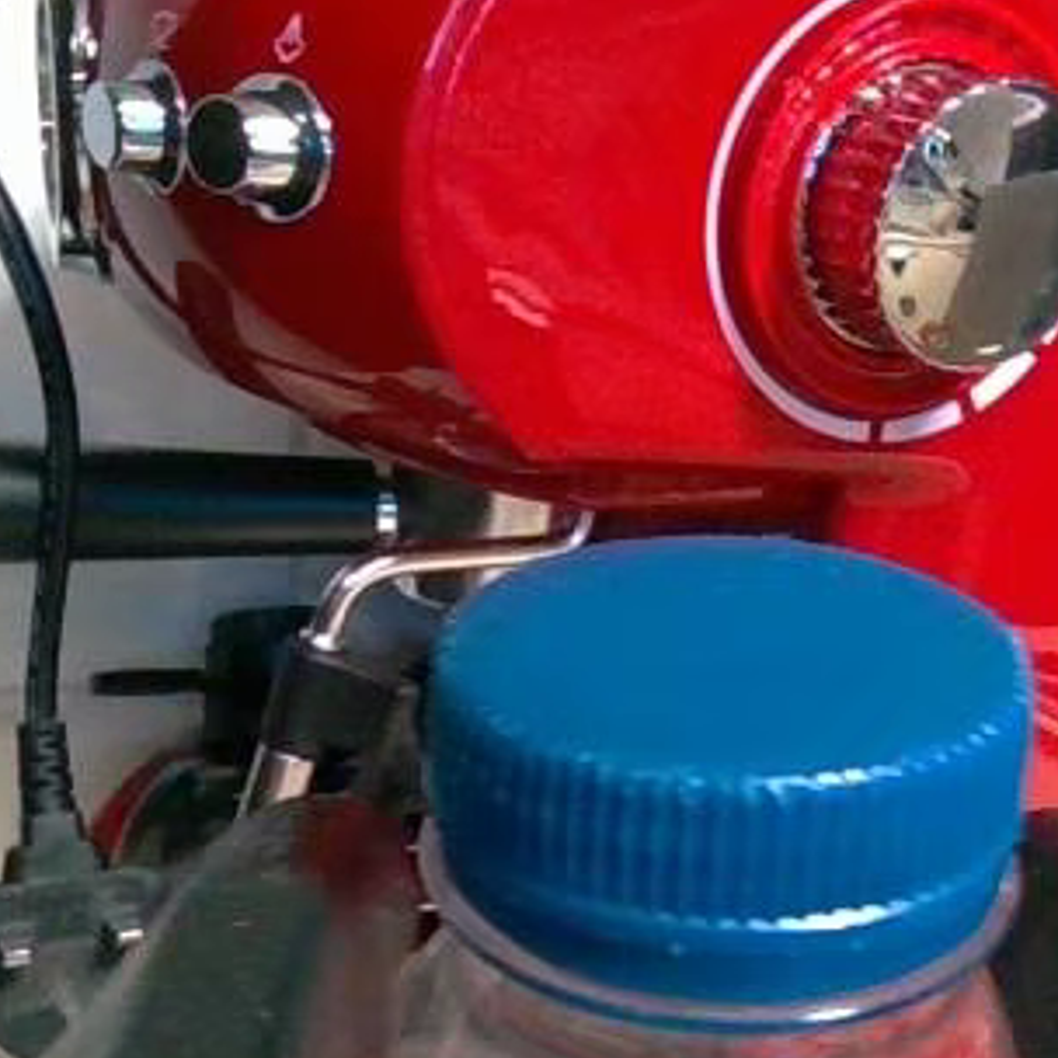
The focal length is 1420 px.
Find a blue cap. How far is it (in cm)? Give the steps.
Location: (725, 760)
Edges: (429, 777), (1021, 777)
Apparent size = 1021 - 429 = 592 px
Physical size ≈ 3.0 cm
Distance = focal length · physical size / apparent size = 1420 · 3.0 / 592 = 7.2 cm
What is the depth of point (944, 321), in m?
0.204
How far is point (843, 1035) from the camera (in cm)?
7.3
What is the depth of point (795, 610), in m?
0.082
